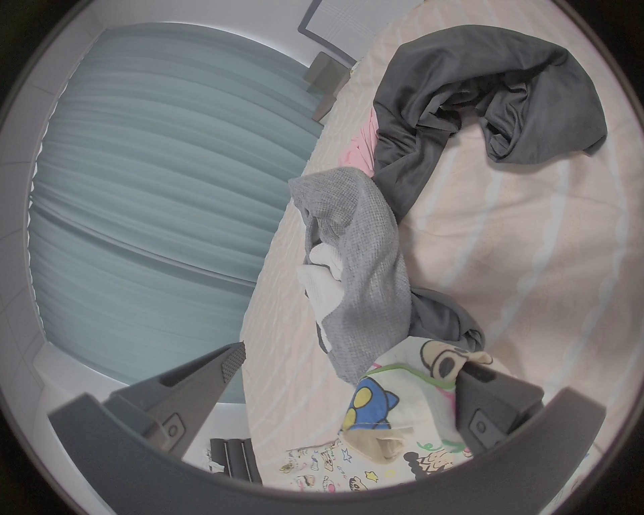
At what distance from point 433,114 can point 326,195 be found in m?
0.155

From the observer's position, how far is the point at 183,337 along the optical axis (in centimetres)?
113.2

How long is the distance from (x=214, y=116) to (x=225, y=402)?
272.5 cm

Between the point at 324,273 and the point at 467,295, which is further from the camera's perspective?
the point at 324,273

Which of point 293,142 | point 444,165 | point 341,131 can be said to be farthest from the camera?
point 293,142

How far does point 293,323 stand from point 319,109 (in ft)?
4.581

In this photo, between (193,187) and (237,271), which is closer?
(193,187)

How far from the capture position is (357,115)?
0.479 meters

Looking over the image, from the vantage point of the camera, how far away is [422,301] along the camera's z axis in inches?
5.15

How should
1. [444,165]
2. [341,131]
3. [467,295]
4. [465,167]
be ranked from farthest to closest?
1. [341,131]
2. [444,165]
3. [465,167]
4. [467,295]

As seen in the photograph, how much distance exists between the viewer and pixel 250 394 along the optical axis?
2.041 ft

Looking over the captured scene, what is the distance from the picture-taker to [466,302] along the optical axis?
0.456ft

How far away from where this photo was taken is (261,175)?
1.048 m

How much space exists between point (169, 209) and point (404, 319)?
1.317 metres

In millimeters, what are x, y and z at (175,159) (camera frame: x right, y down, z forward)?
(-909, -608, 784)

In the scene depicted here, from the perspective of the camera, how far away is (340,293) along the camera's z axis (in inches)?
6.92

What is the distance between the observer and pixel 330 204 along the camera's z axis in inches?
7.59

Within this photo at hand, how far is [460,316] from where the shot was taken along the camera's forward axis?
0.107 meters

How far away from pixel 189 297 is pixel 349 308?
1.389 m

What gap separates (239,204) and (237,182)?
0.147 m

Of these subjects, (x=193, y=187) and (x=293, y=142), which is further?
(x=293, y=142)

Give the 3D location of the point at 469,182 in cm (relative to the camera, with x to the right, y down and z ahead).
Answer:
(18.1, -9.2, 16.1)

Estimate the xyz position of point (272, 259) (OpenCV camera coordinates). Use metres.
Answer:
(-0.235, 0.006, 0.822)
